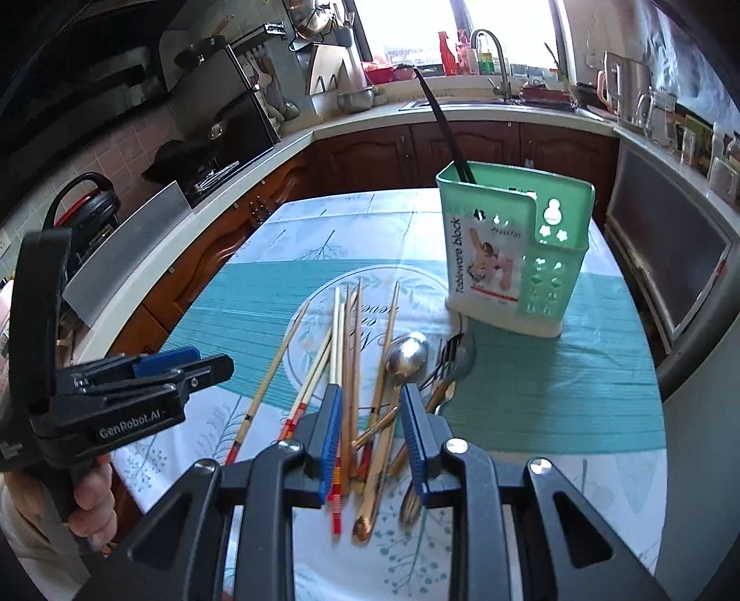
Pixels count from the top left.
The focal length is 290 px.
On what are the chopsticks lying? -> On the table, which is covered with a tablecloth
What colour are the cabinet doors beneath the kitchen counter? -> Reddish brown
Which one is less deep in the scene, the mint-green plastic tableware holder near (514, 259) or the spot at (472, 278)? -> The mint-green plastic tableware holder near (514, 259).
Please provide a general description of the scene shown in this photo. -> The photo shows a kitchen with a cloth-covered table in the foreground, on which chopsticks, spoons and other utensils are laid out near a plastic holder. Gripper jaws extend into view from the bottom, and another hand-held gripper is visible on the left. Behind the table, a counter with wooden cabinets runs beneath a bright window.
